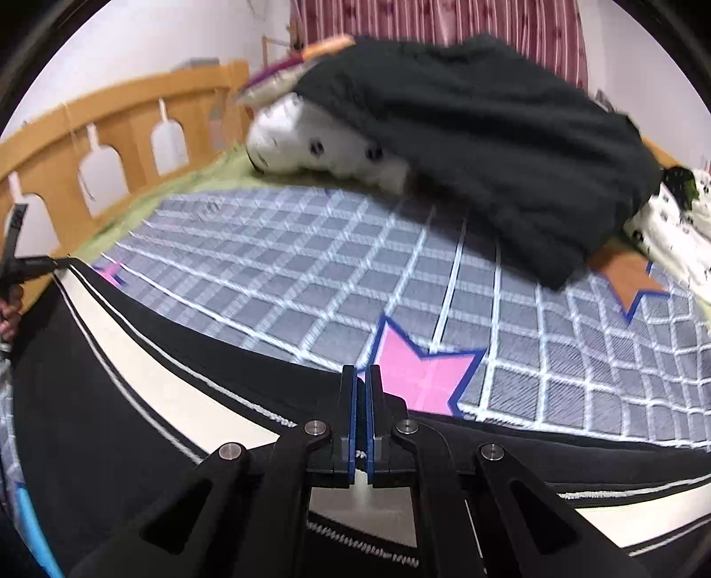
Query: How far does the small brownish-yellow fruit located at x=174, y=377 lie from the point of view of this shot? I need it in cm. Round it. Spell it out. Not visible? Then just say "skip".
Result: skip
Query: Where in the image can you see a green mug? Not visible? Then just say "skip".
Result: skip
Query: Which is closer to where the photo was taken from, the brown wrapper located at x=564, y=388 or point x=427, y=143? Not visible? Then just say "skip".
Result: skip
Query: Is the separation between the black garment located at x=489, y=156 and the camera under 50 centimetres? Not visible? Then just say "skip".
Result: Yes
Query: What depth does the camera see point x=560, y=190 at? I need it in cm. Round it. Spell it out.
Result: Twenty centimetres
Query: distance from camera to the pink star located at x=422, y=378? I need it in cm. Round it. Spell it out. Not visible? Then just say "skip".
Result: Seventeen centimetres
